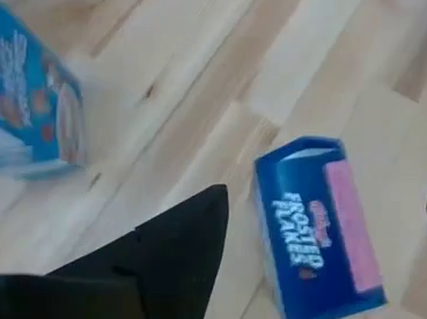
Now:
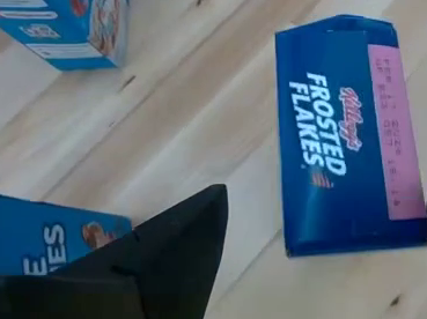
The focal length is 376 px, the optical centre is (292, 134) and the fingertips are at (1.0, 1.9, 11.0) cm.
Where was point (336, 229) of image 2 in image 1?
[321, 307]
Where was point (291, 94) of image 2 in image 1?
[275, 210]
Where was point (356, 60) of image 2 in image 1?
[318, 178]
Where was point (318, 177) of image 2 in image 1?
[305, 271]
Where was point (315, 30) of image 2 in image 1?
[284, 155]
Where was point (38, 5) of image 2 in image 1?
[15, 143]
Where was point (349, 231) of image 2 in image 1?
[330, 306]
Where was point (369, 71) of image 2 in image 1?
[329, 185]
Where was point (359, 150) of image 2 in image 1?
[330, 246]
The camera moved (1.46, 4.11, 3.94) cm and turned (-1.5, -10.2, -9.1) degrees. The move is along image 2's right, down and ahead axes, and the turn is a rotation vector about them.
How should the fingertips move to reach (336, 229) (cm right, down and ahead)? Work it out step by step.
Match in image 1: (321, 307)
Lens distortion: small
Without the rotation = (321, 307) rotated by (1.5, 10.2, 9.1) degrees = (361, 307)
Parallax in y = 307 - 229 = 78 px
Pixels from centre = 307 - 134 = 173 px
Depth = (focal length * move down - pixels from centre * move ahead) / parallax = (376 * 4.11 - 173 * 3.94) / 78 = (1545.36 - 681.62) / 78 = 863.74 / 78 = 11.1 cm
Right of the camera = (x - centre x) * depth / focal length = (336 - 292) * 11.1 / 376 = 1.3 cm
Down from the camera = (y - centre y) * depth / focal length = (229 - 134) * 11.1 / 376 = 2.8 cm
From the fingertips = (right, down, depth) - fingertips = (1.3, 2.8, 11.1) - (1.0, 1.9, 11.0) = (0.3, 0.9, 0.1) cm
Between the fingers? yes
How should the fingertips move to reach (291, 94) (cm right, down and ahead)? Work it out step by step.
Match in image 1: (275, 210)
Lens distortion: small
Without the rotation = (275, 210) rotated by (1.5, 10.2, 9.1) degrees = (331, 202)
Parallax in y = 202 - 94 = 108 px
Pixels from centre = 202 - 134 = 68 px
Depth = (focal length * move down - pixels from centre * move ahead) / parallax = (376 * 4.11 - 68 * 3.94) / 108 = (1545.36 - 267.92) / 108 = 1277.44 / 108 = 11.8 cm
Right of the camera = (x - centre x) * depth / focal length = (291 - 292) * 11.8 / 376 = 0.0 cm
Down from the camera = (y - centre y) * depth / focal length = (94 - 134) * 11.8 / 376 = -1.3 cm
From the fingertips = (right, down, depth) - fingertips = (0.0, -1.3, 11.8) - (1.0, 1.9, 11.0) = (-1.0, -3.2, 0.8) cm
Between the fingers? no
